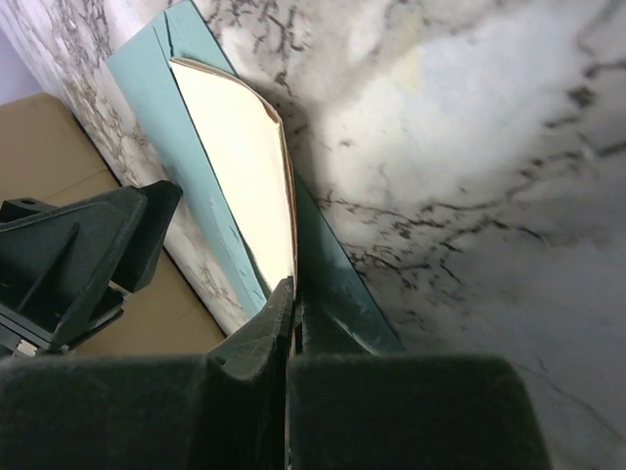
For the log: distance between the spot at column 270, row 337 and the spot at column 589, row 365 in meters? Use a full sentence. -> The straight-line distance between the spot at column 270, row 337 and the spot at column 589, row 365 is 0.063 m.
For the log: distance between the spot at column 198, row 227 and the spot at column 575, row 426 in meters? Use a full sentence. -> The straight-line distance between the spot at column 198, row 227 and the spot at column 575, row 426 is 0.228 m.
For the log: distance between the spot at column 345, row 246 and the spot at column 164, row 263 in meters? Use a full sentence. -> The straight-line distance between the spot at column 345, row 246 and the spot at column 164, row 263 is 0.425 m.
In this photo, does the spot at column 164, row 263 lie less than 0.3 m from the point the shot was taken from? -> No
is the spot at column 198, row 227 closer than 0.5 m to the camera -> Yes
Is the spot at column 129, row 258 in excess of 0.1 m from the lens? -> Yes
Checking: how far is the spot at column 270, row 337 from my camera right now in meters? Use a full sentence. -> In this image, the depth of the spot at column 270, row 337 is roughly 0.090 m.
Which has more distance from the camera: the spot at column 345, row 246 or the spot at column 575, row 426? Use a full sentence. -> Between the spot at column 575, row 426 and the spot at column 345, row 246, the greater distance from the camera belongs to the spot at column 345, row 246.
